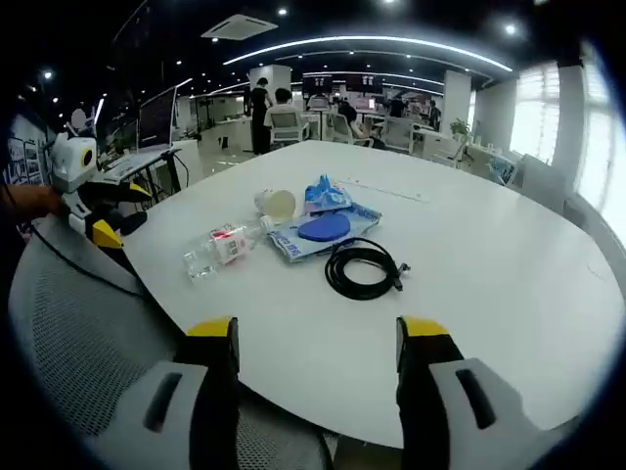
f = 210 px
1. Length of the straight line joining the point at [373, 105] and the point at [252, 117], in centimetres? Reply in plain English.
A straight line from the point at [373, 105] to the point at [252, 117] would be 212 cm long.
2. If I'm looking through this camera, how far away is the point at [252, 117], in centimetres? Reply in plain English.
In this image, the depth of the point at [252, 117] is roughly 325 cm.
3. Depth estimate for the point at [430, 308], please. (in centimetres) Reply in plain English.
The point at [430, 308] is at a depth of 25 cm.
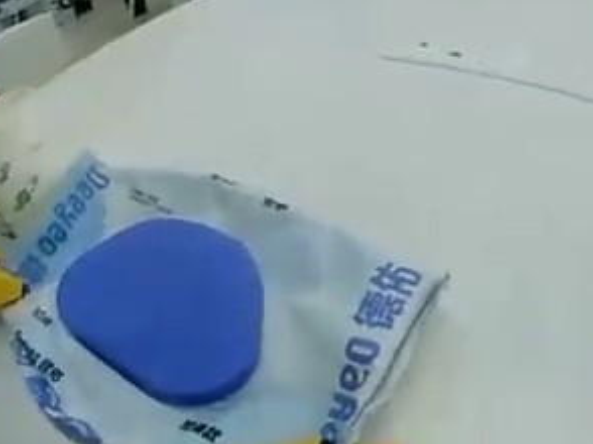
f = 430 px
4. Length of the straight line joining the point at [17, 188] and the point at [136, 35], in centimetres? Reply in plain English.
A straight line from the point at [17, 188] to the point at [136, 35] would be 47 cm long.
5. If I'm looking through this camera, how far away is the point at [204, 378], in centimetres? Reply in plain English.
In this image, the depth of the point at [204, 378] is roughly 13 cm.
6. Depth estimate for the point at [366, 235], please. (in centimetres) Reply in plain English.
The point at [366, 235] is at a depth of 19 cm.
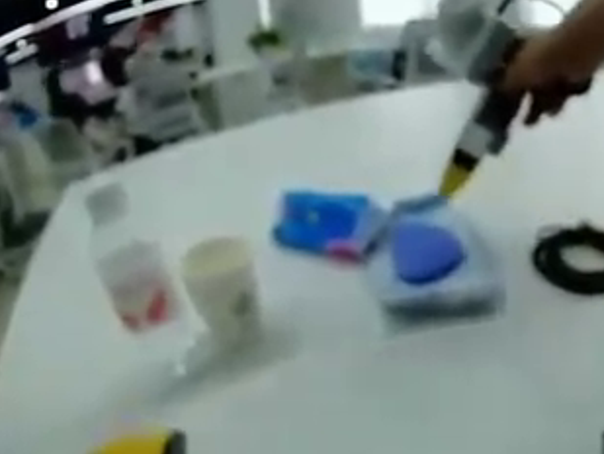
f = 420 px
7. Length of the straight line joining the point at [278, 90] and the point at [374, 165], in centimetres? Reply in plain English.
A straight line from the point at [278, 90] to the point at [374, 165] would be 271 cm long.
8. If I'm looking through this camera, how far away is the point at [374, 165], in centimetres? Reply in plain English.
In this image, the depth of the point at [374, 165] is roughly 71 cm.
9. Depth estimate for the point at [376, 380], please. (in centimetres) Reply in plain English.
The point at [376, 380] is at a depth of 30 cm.
